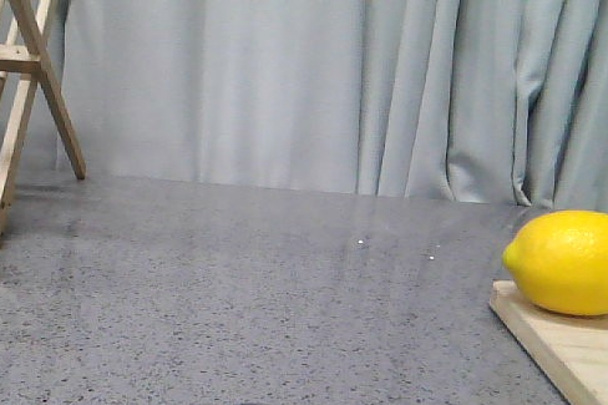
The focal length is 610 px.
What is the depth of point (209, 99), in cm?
74.9
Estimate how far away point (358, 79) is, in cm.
72.0
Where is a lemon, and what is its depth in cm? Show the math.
Position in the image: (567, 261)
Endpoints: (565, 211), (565, 313)
Size in the image = 313 - 211 = 102 px
Real size ≈ 6.2 cm
Depth = focal length × real size / size in the image = 610 × 6.2 / 102 = 37.1 cm
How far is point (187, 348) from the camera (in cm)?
35.0
